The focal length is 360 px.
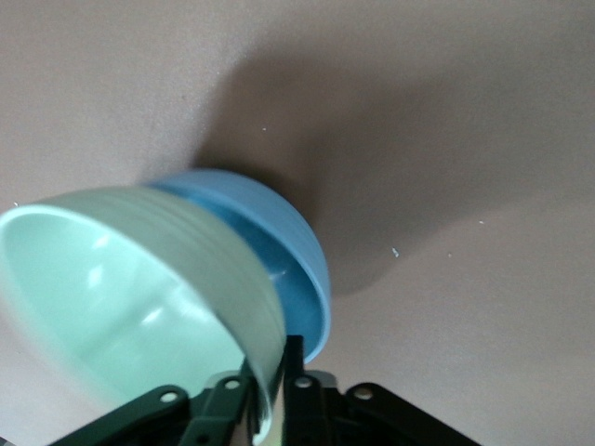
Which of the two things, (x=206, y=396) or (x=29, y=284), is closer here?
(x=206, y=396)

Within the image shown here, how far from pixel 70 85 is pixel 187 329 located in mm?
156

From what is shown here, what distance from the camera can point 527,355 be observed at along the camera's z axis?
226 mm

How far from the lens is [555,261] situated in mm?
182

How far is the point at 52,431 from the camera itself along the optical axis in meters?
0.514

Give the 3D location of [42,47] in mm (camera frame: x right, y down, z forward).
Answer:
(-142, -97, 196)

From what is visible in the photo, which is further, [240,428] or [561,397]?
[561,397]

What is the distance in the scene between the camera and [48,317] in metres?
0.165

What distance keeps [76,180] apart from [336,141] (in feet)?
0.624

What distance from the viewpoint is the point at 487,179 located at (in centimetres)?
16.8

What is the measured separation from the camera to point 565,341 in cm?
21.1

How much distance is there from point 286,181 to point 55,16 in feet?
0.478

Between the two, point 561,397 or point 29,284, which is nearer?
point 29,284

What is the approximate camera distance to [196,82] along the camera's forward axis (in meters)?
0.182

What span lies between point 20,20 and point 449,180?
0.238 metres

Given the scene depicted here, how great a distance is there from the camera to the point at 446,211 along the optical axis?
0.184m

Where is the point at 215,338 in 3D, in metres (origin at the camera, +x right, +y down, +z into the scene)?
(-0.047, 0.063, 0.198)

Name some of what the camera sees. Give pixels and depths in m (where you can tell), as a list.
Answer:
- green bowl (122, 297): 0.189 m
- blue bowl (280, 242)
